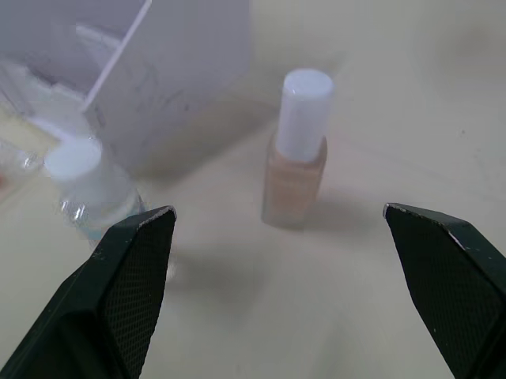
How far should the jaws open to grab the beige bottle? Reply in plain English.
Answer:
1.3 inches or so.
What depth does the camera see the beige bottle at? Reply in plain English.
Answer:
Maybe 6.6 inches.
